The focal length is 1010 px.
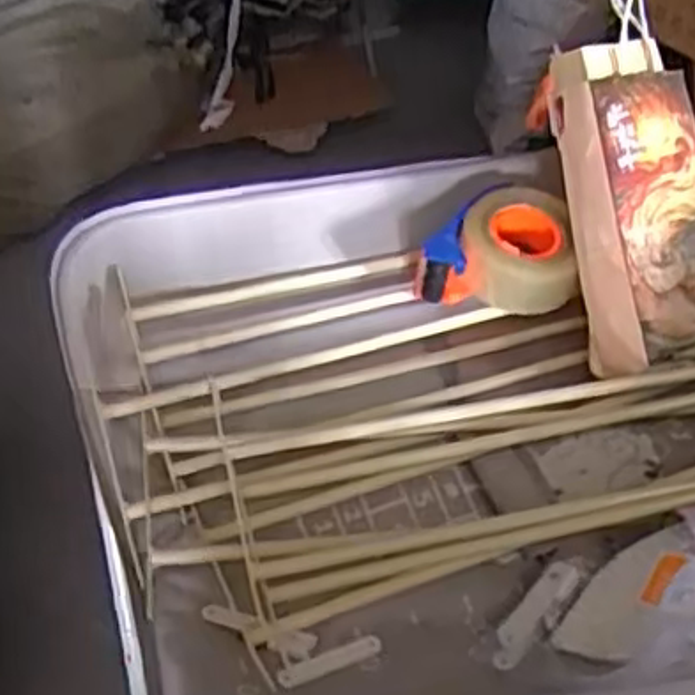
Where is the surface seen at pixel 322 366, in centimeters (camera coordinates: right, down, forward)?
(-2.5, 2.0, 101.7)

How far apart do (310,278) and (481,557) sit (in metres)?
0.364

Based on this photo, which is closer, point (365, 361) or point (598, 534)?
point (598, 534)

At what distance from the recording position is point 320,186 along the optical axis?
1.077m

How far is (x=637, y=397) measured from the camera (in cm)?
101.2

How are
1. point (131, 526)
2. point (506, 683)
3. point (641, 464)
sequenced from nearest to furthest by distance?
point (506, 683), point (131, 526), point (641, 464)

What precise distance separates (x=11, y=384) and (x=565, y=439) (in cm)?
150.2

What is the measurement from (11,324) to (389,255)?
1325mm

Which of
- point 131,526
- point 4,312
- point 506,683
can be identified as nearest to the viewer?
point 506,683

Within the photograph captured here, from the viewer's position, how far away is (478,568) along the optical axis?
904 mm

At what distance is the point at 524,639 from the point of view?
2.726ft

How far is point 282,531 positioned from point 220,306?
0.836ft

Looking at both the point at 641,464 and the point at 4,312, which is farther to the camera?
the point at 4,312

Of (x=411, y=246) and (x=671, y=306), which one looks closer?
(x=671, y=306)

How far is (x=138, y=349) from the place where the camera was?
1015mm

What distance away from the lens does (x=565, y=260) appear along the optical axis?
3.402 ft

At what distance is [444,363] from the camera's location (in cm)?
106.2

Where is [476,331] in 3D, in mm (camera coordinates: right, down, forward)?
(137, -17, 1068)

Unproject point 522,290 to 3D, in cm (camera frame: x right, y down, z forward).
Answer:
(18.2, -5.9, 104.8)

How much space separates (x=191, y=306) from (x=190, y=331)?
0.089 feet

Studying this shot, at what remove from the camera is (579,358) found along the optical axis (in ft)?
3.540

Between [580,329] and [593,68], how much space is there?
276 mm

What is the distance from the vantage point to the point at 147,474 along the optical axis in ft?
3.172
